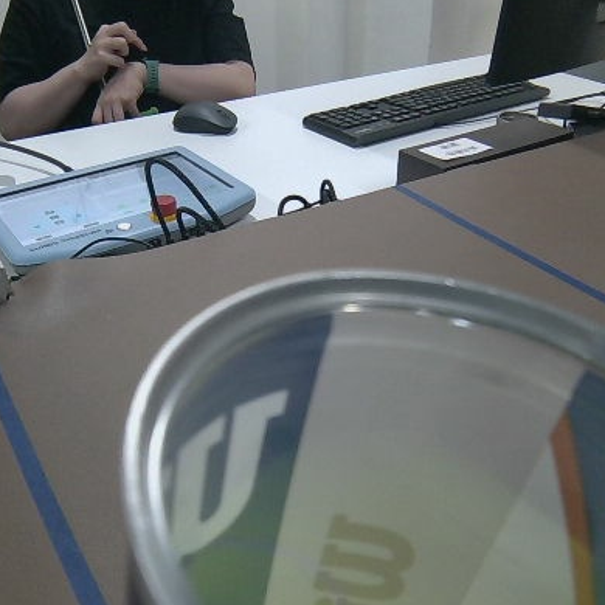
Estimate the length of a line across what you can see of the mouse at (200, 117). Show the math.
True size ≈ 10.1 cm
Edge pixels: (174, 116), (236, 120)
Size in the image = √((236 - 174)² + (120 - 116)²) = 62 px
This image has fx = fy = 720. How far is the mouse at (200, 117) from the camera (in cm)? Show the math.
Distance = focal length × true size / size in the image = 720 × 10.1 / 62 = 117.3 cm
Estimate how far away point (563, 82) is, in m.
1.300
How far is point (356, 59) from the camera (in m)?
2.392
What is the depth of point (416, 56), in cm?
219.1
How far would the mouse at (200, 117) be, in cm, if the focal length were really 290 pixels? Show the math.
Distance = focal length × true size / size in the image = 290 × 10.1 / 62 = 47.2 cm
